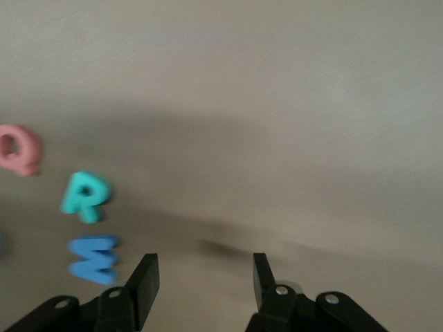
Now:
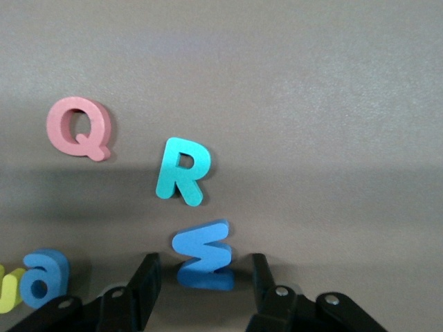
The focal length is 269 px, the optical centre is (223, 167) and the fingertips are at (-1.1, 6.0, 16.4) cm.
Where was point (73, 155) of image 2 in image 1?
[6, 168]
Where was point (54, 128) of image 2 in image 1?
out of view
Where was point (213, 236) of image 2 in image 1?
[99, 247]
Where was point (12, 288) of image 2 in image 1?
out of view
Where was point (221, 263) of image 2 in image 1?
[105, 266]
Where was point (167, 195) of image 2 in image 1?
[70, 212]
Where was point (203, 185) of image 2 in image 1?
[102, 208]
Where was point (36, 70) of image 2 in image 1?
out of view
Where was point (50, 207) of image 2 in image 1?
out of view
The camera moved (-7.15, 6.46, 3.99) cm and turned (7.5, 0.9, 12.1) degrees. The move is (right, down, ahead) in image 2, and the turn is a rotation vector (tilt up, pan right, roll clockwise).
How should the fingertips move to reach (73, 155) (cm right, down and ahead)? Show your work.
In image 1: (6, 168)
Lens distortion: small
Without the rotation = (6, 168) rotated by (-7.5, -0.9, -12.1) degrees = (3, 251)
Shift in y = 251 - 155 = 96 px
Pixels from centre = 251 - 167 = 84 px
Depth = (focal length · move down - pixels from centre · move ahead) / shift = (269 · 6.46 - 84 · 3.99) / 96 = (1737.74 - 335.16) / 96 = 1402.58 / 96 = 14.6 cm
Right of the camera = (x - centre x) · depth / focal length = (73 - 223) · 14.6 / 269 = -8.1 cm
Down from the camera = (y - centre y) · depth / focal length = (155 - 167) · 14.6 / 269 = -0.7 cm
From the fingertips = (right, down, depth) - fingertips = (-8.1, -0.7, 14.6) - (-1.1, 6.0, 16.4) = (-7.0, -6.7, -1.8) cm
Between the fingers? no
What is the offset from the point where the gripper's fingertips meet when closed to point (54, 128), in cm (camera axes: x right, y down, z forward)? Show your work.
In image 1: out of view, so can't triangulate
Depth ≈ 14.4 cm
Right of the camera ≈ -9.2 cm
Down from the camera ≈ -2.1 cm
From the fingertips = (right, down, depth) - fingertips = (-9.2, -2.1, 14.4) - (-1.1, 6.0, 16.4) = (-8.1, -8.1, -2.0) cm
Between the fingers? no
